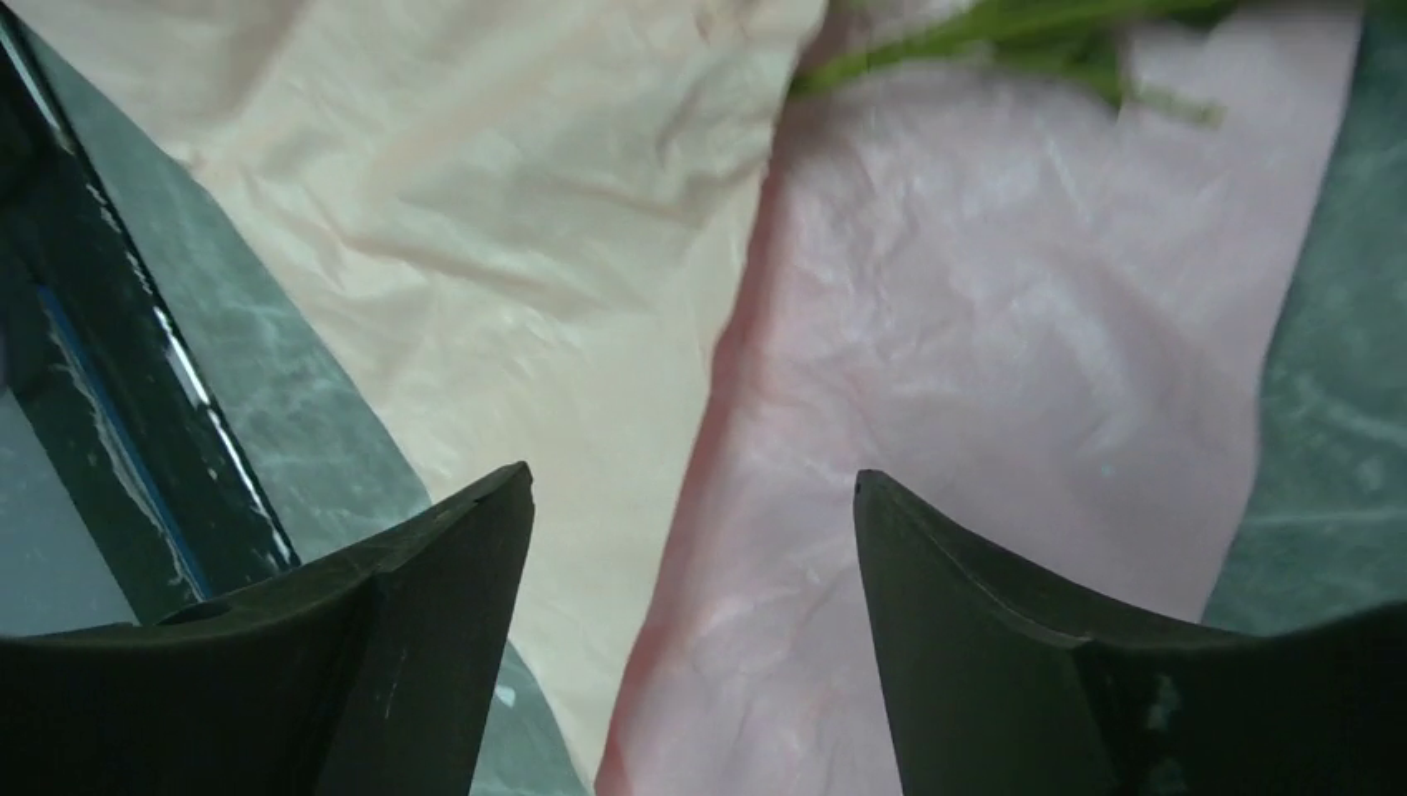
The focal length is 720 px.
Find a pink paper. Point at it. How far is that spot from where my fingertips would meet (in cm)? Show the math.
Where the fingertips would meet: pixel (688, 485), depth ≈ 14.9 cm
Pink paper: pixel (1022, 264), depth ≈ 21.7 cm
Forward = object depth - fingertip depth = 21.7 - 14.9 = 6.8 cm
Right of the fingertips ≈ 9.8 cm
Down from the fingertips ≈ -5.8 cm
Total distance = sqrt(forward^2 + right^2 + down^2) = sqrt(6.8^2 + 9.8^2 + (-5.8)^2) = 13.3 cm
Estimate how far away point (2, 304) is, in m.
0.36
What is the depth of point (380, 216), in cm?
27.5
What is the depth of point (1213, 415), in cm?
20.9
